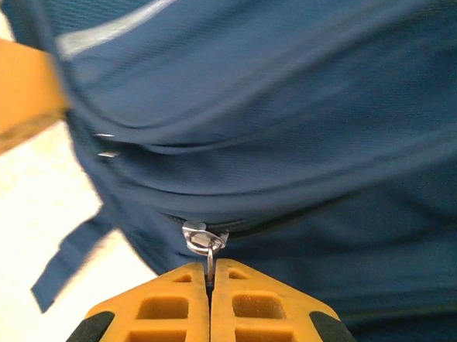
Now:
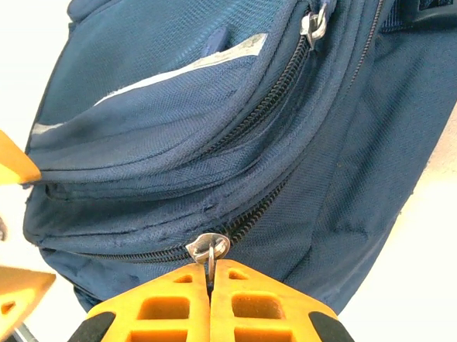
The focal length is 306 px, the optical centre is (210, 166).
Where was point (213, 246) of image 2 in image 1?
moved
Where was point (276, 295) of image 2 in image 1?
on the gripper
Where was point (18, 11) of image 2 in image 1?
out of view
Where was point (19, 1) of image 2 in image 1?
out of view
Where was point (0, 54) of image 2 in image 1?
out of view
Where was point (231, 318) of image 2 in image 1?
on the gripper
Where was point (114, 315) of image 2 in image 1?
on the gripper
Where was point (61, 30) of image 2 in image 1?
out of view
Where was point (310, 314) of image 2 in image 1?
on the gripper
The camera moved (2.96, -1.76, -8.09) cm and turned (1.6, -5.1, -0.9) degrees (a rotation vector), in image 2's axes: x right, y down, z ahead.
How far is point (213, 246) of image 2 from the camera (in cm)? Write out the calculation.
In image 1: it moved, so can't triangulate
Estimated depth ≈ 9.4 cm
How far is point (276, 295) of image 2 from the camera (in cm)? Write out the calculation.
In image 1: it moves with the camera, so can't triangulate
Estimated depth ≈ 7.1 cm
